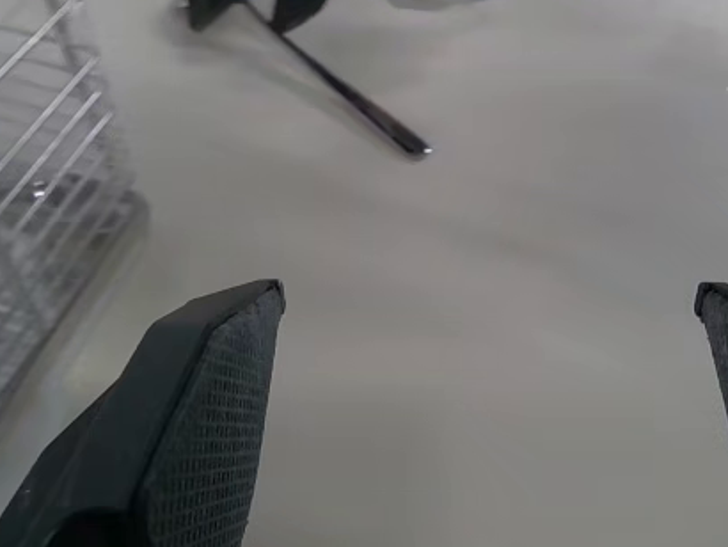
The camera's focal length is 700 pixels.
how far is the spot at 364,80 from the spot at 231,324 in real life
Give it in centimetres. They're about 27.6cm apart.
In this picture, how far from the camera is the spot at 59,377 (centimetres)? Looks like 24.5cm.
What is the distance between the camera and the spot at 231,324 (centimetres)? It's roughly 8.2cm from the lens.
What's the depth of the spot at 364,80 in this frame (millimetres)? About 340mm from the camera.
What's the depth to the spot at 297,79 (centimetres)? It's roughly 33.8cm from the lens.
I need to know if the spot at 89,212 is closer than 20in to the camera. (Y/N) Y.
